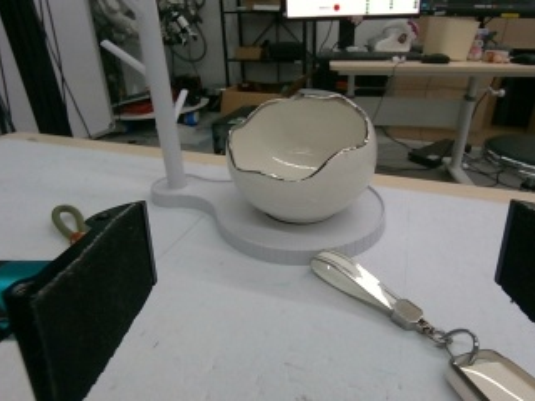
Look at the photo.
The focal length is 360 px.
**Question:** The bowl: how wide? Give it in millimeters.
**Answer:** ~125mm

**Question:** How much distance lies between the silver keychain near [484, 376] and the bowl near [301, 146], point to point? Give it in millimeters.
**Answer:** ~258mm

